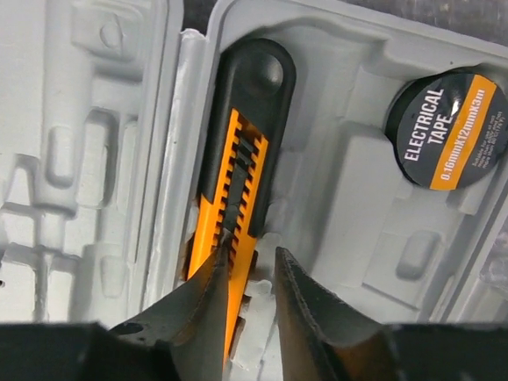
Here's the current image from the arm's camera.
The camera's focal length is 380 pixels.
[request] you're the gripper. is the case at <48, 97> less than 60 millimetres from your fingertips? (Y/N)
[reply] N
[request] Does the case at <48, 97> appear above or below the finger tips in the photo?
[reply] above
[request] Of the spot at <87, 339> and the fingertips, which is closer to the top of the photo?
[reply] the fingertips
